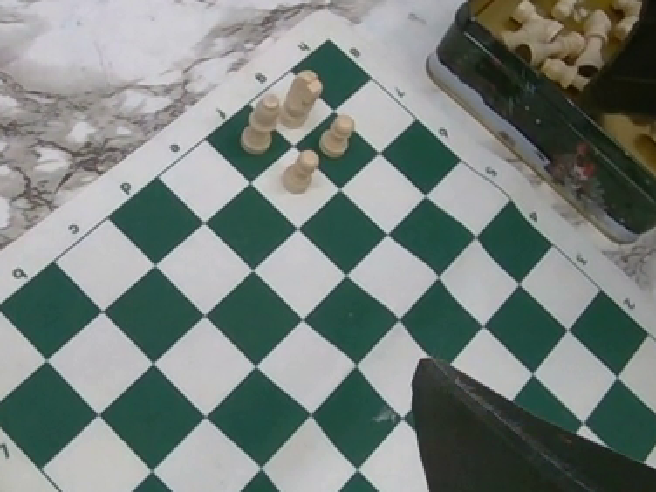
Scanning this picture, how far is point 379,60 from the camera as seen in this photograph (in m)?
0.48

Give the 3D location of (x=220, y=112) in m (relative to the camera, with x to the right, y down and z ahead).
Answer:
(-0.063, -0.077, 0.437)

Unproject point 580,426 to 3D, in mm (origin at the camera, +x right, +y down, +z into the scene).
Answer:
(134, 98, 425)

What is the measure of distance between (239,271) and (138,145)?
0.300ft

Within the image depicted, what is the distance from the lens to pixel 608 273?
472mm

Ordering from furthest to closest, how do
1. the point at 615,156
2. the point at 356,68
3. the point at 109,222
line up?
the point at 356,68
the point at 615,156
the point at 109,222

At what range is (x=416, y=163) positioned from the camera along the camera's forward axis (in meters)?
0.46

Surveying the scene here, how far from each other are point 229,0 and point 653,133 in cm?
28.2

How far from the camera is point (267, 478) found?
1.185 ft

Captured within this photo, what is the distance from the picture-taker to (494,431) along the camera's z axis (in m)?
0.11

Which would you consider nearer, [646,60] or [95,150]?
[95,150]

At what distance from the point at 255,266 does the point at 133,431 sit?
109 millimetres

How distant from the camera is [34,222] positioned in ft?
1.24

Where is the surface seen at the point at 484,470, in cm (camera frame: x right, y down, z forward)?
(2.2, 3.3, 11.3)

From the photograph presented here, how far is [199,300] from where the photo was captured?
38.7 centimetres

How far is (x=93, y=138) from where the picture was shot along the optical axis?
0.41 meters

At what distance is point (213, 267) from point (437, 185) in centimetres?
14.6

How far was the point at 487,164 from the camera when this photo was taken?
18.74 inches

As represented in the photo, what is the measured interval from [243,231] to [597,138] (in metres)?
0.20

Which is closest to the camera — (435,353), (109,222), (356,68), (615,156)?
(109,222)

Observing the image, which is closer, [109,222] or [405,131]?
[109,222]

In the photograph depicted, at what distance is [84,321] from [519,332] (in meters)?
0.24
